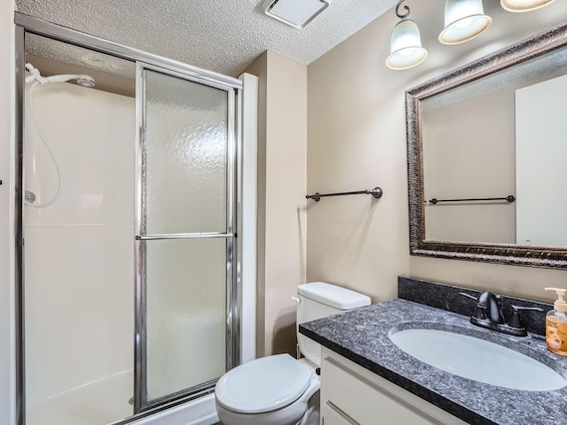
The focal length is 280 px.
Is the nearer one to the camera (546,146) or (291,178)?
(546,146)

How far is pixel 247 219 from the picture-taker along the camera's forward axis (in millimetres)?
1856

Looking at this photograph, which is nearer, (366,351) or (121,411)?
(366,351)

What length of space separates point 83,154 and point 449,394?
2.47 metres

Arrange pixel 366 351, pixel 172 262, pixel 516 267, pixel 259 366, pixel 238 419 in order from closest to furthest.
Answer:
1. pixel 366 351
2. pixel 516 267
3. pixel 238 419
4. pixel 259 366
5. pixel 172 262

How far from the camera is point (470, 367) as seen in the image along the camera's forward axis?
882mm

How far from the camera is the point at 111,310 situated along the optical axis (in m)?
2.17

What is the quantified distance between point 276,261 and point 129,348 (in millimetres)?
1404

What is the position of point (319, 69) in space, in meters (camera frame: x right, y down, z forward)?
(0.25, -0.97, 1.88)

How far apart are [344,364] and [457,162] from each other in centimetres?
91

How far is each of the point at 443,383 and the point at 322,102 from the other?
1674 mm

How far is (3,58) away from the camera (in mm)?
1178

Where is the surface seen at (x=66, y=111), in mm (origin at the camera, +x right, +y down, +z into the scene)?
(-1502, -699, 2016)

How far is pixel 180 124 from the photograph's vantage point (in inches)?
67.5

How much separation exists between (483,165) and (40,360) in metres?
2.78

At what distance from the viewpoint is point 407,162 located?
4.27ft

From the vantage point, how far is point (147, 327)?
1.61 metres

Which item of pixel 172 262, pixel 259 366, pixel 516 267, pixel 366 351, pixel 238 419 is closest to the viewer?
pixel 366 351

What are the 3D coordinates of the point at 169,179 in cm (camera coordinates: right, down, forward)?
(-66, -19, 167)

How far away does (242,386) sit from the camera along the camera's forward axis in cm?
128

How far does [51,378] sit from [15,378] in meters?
0.94

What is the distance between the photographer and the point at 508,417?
50 cm
